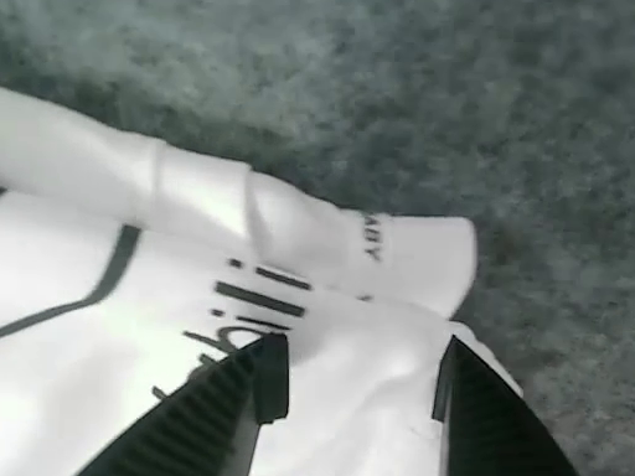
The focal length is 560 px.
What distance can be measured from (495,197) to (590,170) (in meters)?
0.02

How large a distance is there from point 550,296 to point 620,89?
0.05 m

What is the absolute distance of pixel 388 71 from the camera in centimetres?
11.8

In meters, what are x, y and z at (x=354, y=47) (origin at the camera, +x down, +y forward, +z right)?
(-0.039, 0.116, 0.007)

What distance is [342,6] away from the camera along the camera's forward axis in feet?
0.37

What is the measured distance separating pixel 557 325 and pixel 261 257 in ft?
0.26

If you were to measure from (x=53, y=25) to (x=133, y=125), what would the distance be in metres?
0.02

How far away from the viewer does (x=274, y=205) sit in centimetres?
12.7

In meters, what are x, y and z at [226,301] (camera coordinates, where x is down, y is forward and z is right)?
(0.015, 0.134, -0.022)

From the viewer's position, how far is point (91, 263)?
0.427 feet

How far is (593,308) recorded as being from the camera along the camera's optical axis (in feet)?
0.48

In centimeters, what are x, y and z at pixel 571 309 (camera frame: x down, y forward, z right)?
(1.8, 14.6, 6.5)

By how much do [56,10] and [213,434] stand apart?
8.8 cm

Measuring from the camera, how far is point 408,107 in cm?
12.2

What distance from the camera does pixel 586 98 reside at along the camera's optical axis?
0.396ft

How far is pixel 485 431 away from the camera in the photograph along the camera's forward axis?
0.10 metres

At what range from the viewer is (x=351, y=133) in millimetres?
124
